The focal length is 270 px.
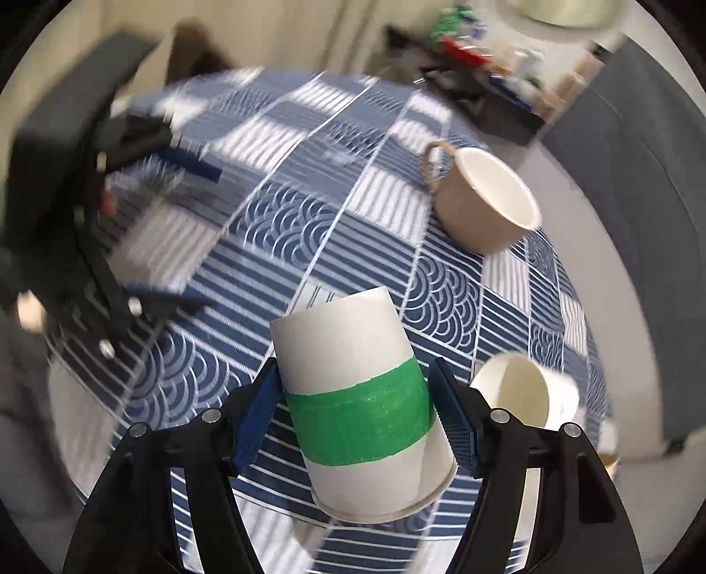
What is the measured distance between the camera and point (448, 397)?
9.0cm

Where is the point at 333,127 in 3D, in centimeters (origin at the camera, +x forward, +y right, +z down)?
(27.7, -2.1, -19.6)

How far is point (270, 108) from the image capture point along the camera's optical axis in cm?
26.5

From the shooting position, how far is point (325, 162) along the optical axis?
24.6cm

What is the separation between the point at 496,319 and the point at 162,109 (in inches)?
17.97

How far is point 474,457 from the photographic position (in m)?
0.063

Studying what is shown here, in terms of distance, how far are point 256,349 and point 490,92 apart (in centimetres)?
77.0

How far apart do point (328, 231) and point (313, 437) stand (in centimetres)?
15.8

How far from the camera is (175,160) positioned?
0.486 ft

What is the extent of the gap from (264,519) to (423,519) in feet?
0.361

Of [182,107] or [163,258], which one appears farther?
[182,107]

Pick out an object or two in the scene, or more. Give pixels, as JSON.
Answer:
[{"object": "green band", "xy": [360, 409]}]

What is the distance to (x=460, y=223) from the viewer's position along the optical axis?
8.84 inches

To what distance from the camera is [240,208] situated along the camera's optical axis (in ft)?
0.648

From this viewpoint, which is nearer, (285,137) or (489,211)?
(489,211)

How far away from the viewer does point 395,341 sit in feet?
0.322

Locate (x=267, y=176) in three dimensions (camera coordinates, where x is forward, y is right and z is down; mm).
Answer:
(218, -74, -105)

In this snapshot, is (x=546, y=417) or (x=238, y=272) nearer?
(x=546, y=417)
